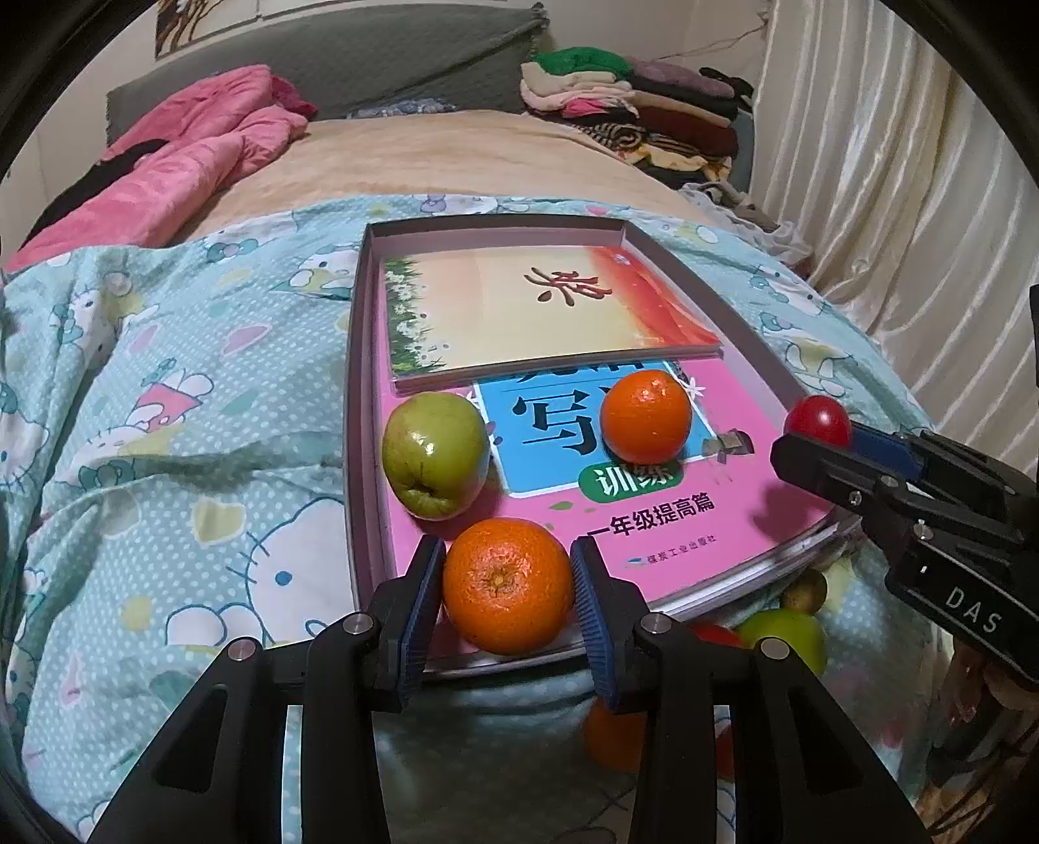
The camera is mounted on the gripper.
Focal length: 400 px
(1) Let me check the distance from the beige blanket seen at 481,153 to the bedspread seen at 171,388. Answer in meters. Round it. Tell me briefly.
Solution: They're about 0.67 m apart.
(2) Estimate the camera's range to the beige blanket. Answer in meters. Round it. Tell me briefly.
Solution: Maybe 0.59 m.
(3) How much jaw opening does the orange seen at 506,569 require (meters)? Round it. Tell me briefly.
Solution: Looks like 0.04 m.
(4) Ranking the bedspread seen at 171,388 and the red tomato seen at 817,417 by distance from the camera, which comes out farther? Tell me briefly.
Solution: Farther: the bedspread
